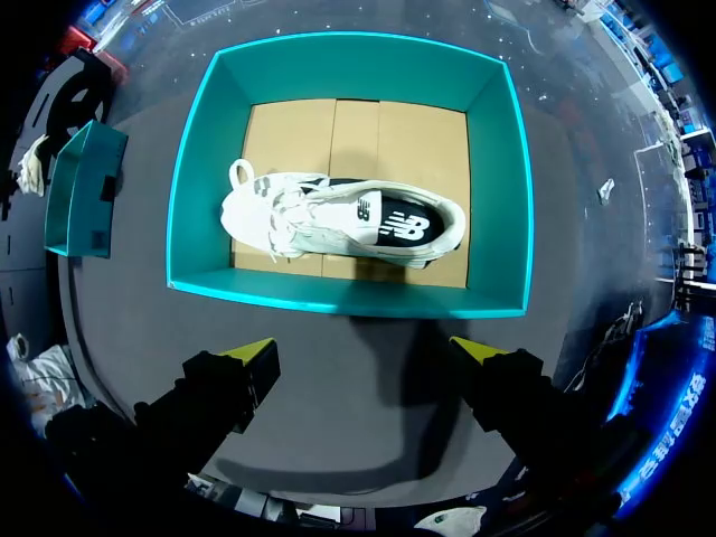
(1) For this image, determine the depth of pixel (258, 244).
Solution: 0.260m
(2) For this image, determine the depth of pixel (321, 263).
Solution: 0.322m
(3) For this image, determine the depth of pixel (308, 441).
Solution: 0.333m
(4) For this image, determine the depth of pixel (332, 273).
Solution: 0.323m
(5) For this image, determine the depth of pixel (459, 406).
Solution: 0.337m
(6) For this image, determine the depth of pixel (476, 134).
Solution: 0.293m
